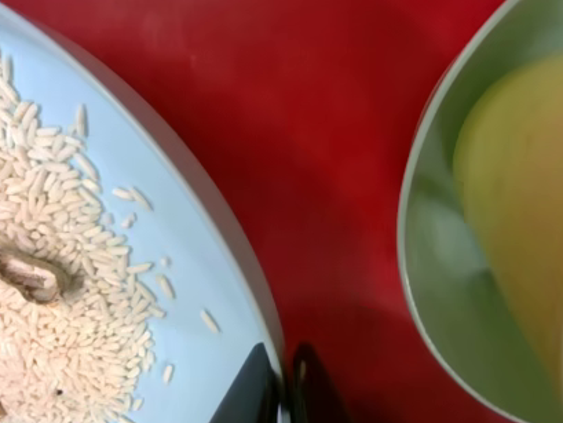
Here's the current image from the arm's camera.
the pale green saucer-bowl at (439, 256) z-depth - 134 millimeters
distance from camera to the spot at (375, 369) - 162 millimeters
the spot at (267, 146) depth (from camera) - 138 millimeters
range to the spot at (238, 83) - 132 millimeters
